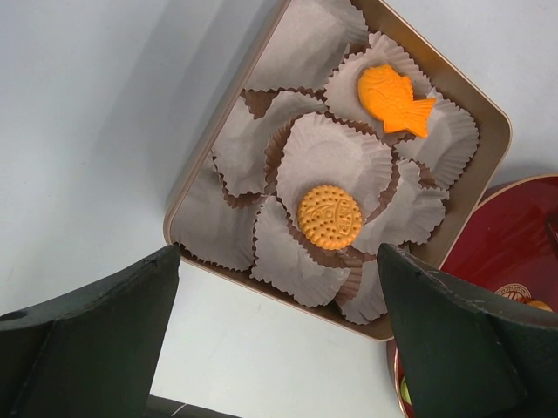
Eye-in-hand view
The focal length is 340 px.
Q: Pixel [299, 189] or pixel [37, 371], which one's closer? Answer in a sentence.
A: Pixel [37, 371] is closest.
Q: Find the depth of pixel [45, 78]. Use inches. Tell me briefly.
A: 7.8 inches or so.
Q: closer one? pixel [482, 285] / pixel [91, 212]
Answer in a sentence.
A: Pixel [91, 212] is closer.
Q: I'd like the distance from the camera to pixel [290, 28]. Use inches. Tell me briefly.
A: Somewhere near 8.8 inches.
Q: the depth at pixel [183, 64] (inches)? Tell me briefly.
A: Approximately 8.6 inches.
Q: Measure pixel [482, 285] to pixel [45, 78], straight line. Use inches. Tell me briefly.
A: Approximately 15.5 inches.
